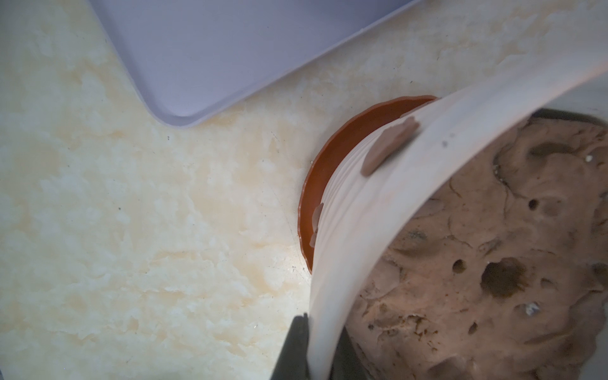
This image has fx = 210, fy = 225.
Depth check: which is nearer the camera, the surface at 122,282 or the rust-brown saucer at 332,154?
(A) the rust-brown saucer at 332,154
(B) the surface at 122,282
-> A
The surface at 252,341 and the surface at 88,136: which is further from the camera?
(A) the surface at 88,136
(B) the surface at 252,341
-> B
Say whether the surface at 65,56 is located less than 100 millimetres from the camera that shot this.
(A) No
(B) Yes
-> A
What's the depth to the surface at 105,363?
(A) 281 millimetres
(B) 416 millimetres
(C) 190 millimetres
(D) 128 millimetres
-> A
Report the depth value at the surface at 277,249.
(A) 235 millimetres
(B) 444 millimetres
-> A
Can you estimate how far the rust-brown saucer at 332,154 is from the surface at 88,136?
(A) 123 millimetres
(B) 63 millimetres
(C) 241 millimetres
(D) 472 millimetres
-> C
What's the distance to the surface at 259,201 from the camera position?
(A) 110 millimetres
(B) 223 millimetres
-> B
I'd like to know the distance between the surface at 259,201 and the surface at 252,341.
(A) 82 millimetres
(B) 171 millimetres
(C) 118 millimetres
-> B
